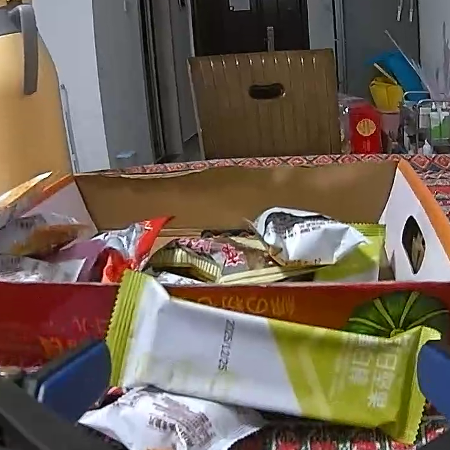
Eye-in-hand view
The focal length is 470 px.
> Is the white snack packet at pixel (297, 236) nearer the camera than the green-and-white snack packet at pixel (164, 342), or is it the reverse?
the green-and-white snack packet
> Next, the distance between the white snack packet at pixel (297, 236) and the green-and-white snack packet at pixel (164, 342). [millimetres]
around 111 millimetres
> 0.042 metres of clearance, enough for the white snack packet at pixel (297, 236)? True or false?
true
